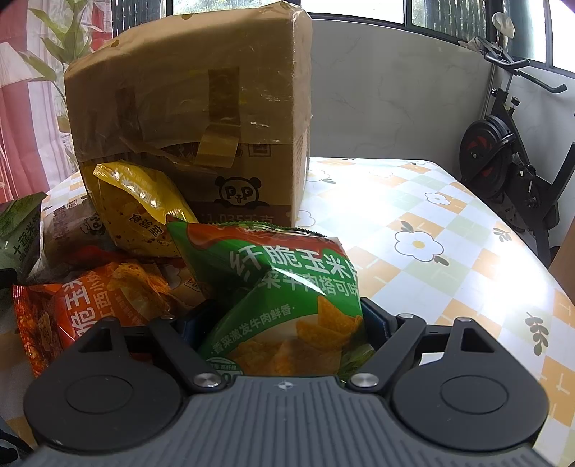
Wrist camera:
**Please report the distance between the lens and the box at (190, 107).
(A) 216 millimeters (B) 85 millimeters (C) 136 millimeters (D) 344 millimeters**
(A)

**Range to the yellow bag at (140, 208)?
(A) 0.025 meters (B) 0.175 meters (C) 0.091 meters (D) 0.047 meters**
(B)

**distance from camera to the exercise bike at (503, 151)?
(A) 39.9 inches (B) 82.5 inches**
(A)

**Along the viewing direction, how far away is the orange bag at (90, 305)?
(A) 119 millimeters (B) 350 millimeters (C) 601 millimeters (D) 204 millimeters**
(A)

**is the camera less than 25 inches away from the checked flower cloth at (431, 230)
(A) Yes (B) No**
(A)

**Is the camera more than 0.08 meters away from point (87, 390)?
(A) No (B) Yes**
(A)

